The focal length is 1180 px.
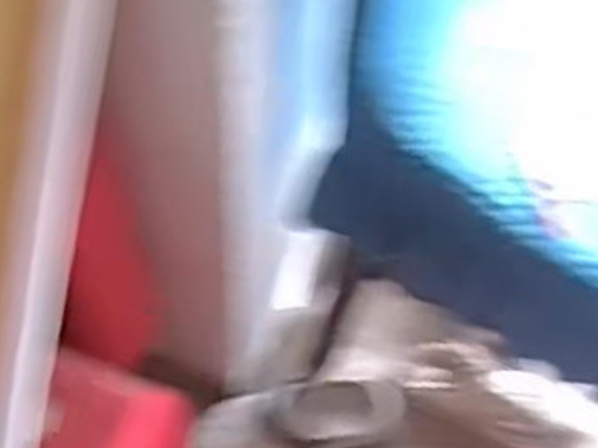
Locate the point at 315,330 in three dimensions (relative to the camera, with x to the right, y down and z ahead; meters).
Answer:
(0.022, 0.146, 1.622)

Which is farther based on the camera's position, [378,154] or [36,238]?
[378,154]

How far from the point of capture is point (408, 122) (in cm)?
120.3

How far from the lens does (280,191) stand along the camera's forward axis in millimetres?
1314

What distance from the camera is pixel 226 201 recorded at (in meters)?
1.295

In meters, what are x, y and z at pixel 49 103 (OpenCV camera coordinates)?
(-0.187, -0.091, 0.881)

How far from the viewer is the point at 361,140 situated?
1.231 meters

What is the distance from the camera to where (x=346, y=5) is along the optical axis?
1.090m

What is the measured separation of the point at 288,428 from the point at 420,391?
0.184 meters

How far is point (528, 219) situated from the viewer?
46.44 inches

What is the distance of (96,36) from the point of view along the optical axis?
2.851 ft

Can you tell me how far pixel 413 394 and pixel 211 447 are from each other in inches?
10.82

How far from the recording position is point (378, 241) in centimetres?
127.7

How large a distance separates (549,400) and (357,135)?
0.504 m

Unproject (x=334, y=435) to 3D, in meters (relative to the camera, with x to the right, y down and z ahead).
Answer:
(0.045, 0.267, 1.497)

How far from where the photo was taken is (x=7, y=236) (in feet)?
2.902

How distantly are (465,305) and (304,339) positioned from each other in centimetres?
39.7

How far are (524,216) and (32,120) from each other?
0.516 metres

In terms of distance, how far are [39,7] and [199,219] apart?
1.501ft
